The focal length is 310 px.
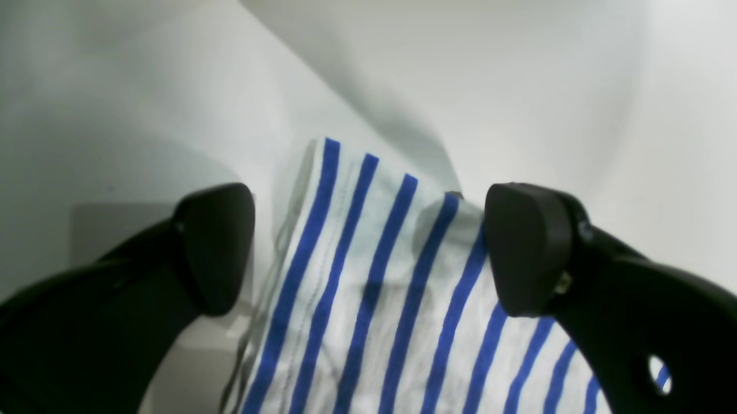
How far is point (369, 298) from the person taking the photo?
0.123 m

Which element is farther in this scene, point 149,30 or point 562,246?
point 149,30

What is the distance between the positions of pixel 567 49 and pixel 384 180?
0.345ft

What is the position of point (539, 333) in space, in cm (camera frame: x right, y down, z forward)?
(6.8, 5.1, 12.9)

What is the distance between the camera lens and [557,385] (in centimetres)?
13.0

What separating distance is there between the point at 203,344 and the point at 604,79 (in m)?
0.203

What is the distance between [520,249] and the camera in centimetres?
7.4

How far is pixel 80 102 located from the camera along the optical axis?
11.4cm

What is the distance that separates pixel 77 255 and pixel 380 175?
11.4 centimetres

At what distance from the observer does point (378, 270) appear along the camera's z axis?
0.408 ft

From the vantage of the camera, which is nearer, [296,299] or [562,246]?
[562,246]

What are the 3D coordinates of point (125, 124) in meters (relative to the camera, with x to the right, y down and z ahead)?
(-0.093, -0.032, 0.115)

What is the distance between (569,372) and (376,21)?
0.168 meters

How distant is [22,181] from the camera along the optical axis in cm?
10.9

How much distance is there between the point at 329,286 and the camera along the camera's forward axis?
0.121 metres

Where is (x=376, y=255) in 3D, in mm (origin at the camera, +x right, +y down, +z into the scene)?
(1, 18, 125)

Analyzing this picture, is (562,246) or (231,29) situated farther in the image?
(231,29)

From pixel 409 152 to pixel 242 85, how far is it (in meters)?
0.071

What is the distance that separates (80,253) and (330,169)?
0.094 metres

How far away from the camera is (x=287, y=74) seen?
0.408 feet

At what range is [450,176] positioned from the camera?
0.129m
